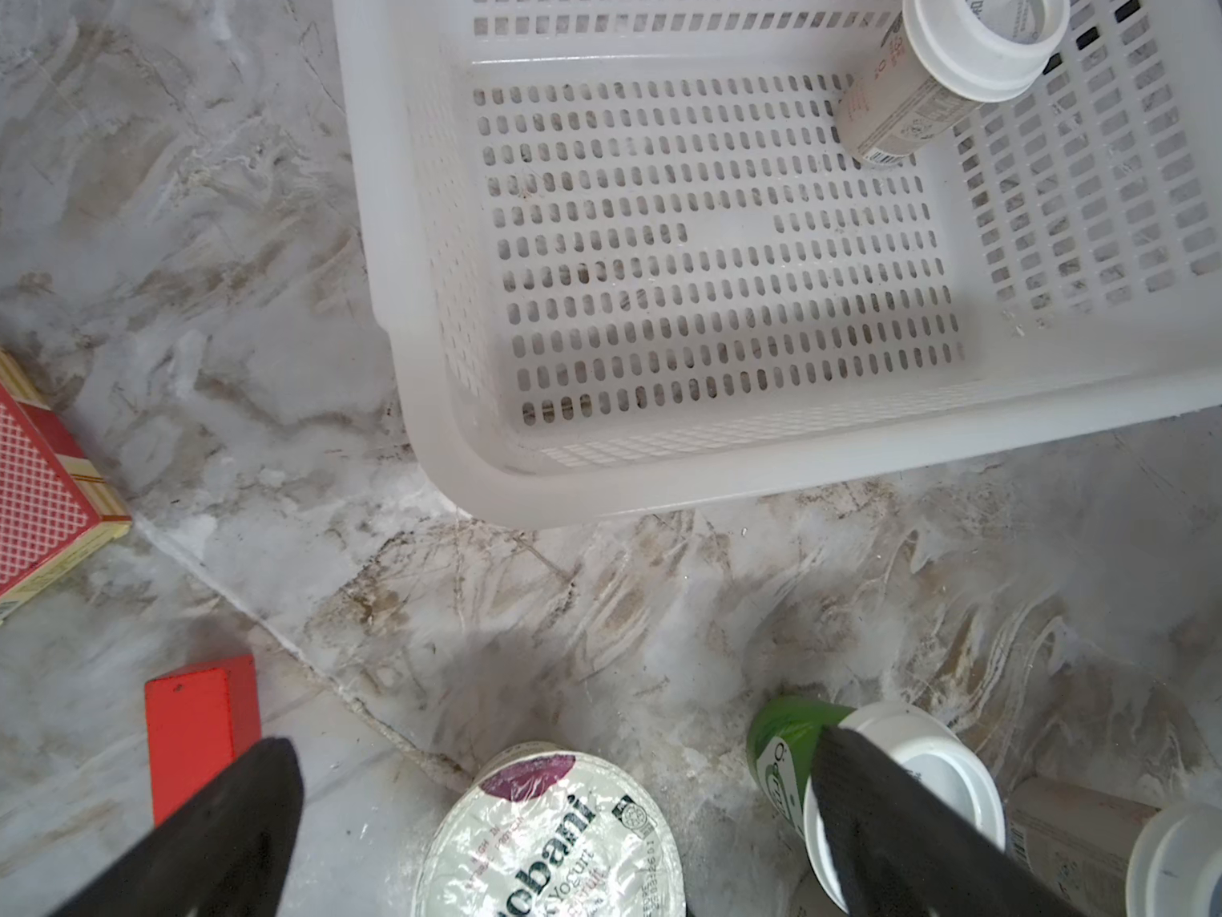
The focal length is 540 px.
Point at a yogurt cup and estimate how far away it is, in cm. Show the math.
Location: (553, 842)
Edge pixels: (438, 829), (668, 829)
Span in the image = 668 - 438 = 230 px
Physical span ≈ 7.9 cm
Distance = focal length * physical span / span in the image = 540 * 7.9 / 230 = 18.5 cm
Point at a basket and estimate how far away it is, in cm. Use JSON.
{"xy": [681, 310], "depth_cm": 27.2}
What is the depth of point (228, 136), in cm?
25.6
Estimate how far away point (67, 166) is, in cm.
24.2
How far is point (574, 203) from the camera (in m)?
0.27
